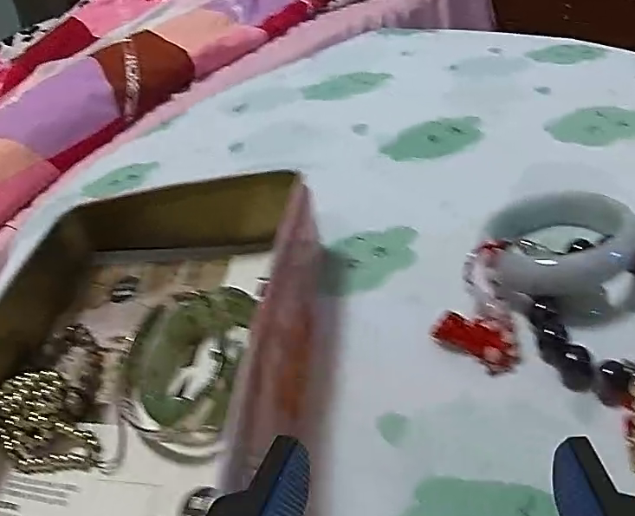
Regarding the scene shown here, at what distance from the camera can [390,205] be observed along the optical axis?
29.3 centimetres

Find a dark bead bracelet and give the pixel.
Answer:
[622,345]

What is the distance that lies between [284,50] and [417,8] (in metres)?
0.453

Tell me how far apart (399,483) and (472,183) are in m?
0.181

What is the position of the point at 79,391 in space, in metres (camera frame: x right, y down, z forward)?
(-0.113, 0.057, 0.224)

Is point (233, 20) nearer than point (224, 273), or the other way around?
point (224, 273)

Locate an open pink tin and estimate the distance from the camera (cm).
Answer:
(284, 336), 19.6 cm

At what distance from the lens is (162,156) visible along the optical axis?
1.339ft

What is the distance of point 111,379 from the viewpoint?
0.775 feet

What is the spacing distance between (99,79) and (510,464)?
99.1cm

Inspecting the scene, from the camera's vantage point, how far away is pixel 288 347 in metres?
0.200

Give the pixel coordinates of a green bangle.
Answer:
(189, 354)

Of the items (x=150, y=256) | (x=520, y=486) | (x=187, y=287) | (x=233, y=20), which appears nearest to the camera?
(x=520, y=486)

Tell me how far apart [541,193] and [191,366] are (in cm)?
18.5

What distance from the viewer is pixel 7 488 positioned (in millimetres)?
194

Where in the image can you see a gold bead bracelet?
(33, 414)

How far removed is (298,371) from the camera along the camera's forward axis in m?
0.206

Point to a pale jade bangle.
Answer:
[568, 264]

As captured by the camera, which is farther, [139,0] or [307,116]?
[139,0]

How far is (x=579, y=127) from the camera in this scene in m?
0.307

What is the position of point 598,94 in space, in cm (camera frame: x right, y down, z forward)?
(19.4, -12.3, 33.2)

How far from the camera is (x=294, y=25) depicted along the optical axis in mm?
1191
